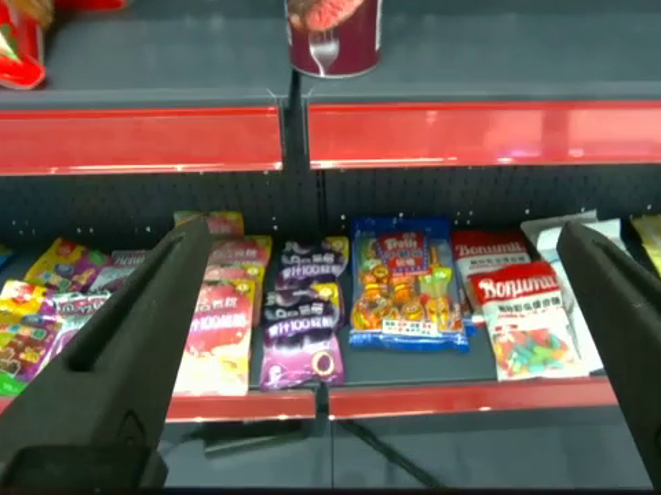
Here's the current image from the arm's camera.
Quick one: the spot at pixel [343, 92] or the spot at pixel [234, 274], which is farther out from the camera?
the spot at pixel [234, 274]
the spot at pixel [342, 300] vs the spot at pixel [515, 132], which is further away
The spot at pixel [342, 300].
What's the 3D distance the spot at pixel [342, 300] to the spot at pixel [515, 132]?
That's roughly 42.2cm.
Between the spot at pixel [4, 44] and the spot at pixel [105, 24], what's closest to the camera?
The spot at pixel [4, 44], by the look of it.
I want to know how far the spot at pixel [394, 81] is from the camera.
The depth is 29.7cm.
